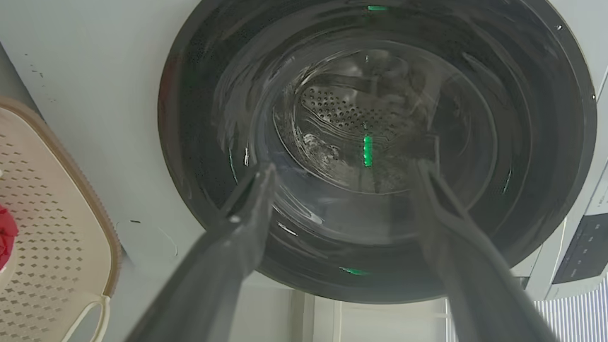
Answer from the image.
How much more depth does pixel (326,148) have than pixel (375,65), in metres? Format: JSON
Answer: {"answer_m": 0.106}
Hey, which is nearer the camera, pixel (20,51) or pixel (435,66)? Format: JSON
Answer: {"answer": "pixel (435,66)"}
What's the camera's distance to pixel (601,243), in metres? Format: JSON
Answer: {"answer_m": 0.485}
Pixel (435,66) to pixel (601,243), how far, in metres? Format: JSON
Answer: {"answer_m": 0.417}
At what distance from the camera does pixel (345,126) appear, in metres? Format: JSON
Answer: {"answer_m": 0.477}
